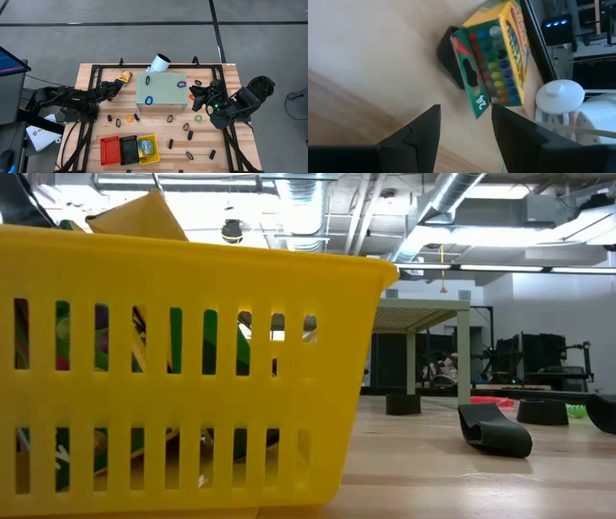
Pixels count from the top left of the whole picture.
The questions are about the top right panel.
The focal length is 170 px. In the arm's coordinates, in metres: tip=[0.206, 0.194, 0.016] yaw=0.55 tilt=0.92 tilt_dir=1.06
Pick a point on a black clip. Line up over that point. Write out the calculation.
Black clip: pixel (452, 60)
Spot straight below the gripper: (440, 108)
Offset right in the picture ≈ 0.001 m
Offset up in the picture ≈ 0.036 m
Picture right, in the arm's axes = (cos(yaw), sin(yaw)) = (cos(0.55), sin(0.55)) = (0.853, 0.523)
Picture up, in the arm's axes = (-sin(yaw), cos(yaw)) = (-0.523, 0.853)
Move = offset right × picture right + offset up × picture up = 0.001 × (0.853, 0.523) + 0.036 × (-0.523, 0.853) = (-0.018, 0.031) m
Goal = tip + move = (0.206, 0.194) + (-0.018, 0.031) = (0.188, 0.225) m
Distance to move = √((-0.018)² + 0.031²) = 0.036 m
Lined up before moving (within 0.02 m)? 0.036 ≥ 0.02, so no
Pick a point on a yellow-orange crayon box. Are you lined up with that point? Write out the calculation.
Yellow-orange crayon box: pixel (496, 55)
Spot straight below the gripper: (440, 108)
Offset right in the picture ≈ 0.020 m
Offset up in the picture ≈ 0.040 m
Picture right, in the arm's axes = (cos(yaw), sin(yaw)) = (cos(0.55), sin(0.55)) = (0.853, 0.523)
Picture up, in the arm's axes = (-sin(yaw), cos(yaw)) = (-0.523, 0.853)
Move = offset right × picture right + offset up × picture up = 0.020 × (0.853, 0.523) + 0.040 × (-0.523, 0.853) = (-0.004, 0.045) m
Goal = tip + move = (0.206, 0.194) + (-0.004, 0.045) = (0.202, 0.239) m
Distance to move = √((-0.004)² + 0.045²) = 0.045 m
Lined up (within 0.02 m)? 0.045 ≥ 0.02, so no
